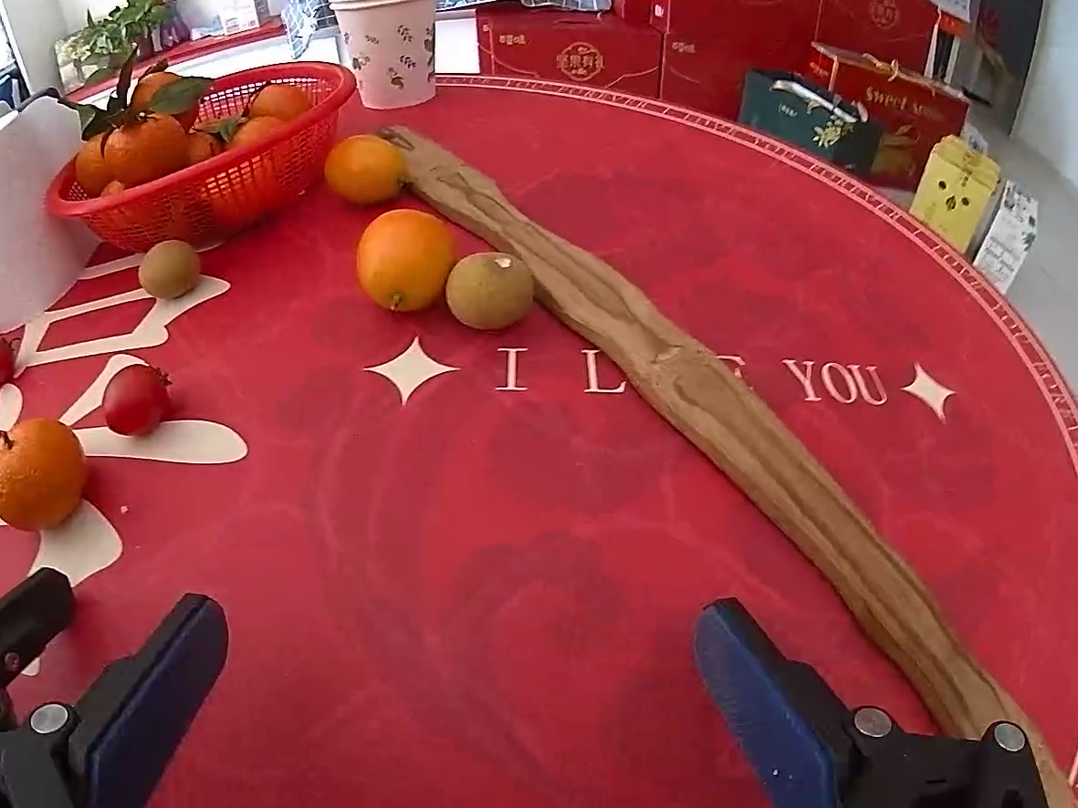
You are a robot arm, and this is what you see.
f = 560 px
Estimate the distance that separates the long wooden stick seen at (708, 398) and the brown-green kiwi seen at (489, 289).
7.3 cm
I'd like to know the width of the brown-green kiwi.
2.8 cm
